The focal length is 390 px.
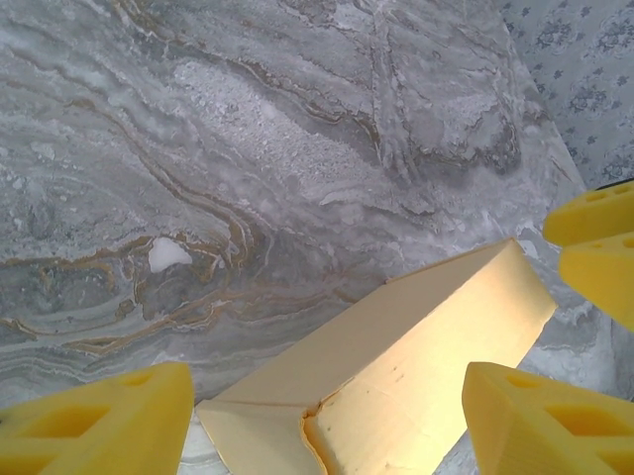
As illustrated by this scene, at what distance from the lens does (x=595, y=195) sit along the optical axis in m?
0.208

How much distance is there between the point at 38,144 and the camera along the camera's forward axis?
0.607ft

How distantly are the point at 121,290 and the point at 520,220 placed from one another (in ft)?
1.287

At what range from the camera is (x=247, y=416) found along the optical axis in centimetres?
13.8

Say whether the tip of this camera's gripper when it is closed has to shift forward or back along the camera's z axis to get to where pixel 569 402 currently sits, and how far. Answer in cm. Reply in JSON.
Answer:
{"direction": "back", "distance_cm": 2.3}

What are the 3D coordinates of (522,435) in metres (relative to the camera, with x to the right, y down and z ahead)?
(0.035, 0.035, 0.067)

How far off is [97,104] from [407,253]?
0.745ft

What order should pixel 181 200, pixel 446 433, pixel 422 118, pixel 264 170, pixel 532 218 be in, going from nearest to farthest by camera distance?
pixel 446 433 < pixel 181 200 < pixel 264 170 < pixel 422 118 < pixel 532 218

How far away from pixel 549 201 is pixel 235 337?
43.0 cm

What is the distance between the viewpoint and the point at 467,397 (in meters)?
0.092

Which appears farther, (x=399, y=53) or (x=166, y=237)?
(x=399, y=53)

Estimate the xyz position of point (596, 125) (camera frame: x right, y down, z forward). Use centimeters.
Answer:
(41.8, -17.2, 58.3)

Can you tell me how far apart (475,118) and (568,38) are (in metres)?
0.305

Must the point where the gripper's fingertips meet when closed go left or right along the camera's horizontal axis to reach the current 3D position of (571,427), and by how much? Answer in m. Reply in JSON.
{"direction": "right", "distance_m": 0.044}

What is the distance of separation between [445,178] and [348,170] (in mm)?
118

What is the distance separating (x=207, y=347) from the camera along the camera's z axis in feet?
0.653

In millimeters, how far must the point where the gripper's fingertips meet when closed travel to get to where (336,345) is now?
80

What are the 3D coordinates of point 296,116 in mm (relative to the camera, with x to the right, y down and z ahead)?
(-18, -90, 285)

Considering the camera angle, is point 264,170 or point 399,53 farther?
point 399,53

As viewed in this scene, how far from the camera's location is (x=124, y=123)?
8.34 inches

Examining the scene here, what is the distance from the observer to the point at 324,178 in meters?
0.281

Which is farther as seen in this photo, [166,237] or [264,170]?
[264,170]

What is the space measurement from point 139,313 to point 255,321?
0.060m

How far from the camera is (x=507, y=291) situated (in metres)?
0.178

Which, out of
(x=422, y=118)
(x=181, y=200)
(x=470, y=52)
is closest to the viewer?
(x=181, y=200)

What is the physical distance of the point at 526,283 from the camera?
0.617ft

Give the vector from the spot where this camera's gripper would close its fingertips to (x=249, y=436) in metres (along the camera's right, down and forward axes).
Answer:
(-0.028, 0.039, 0.050)
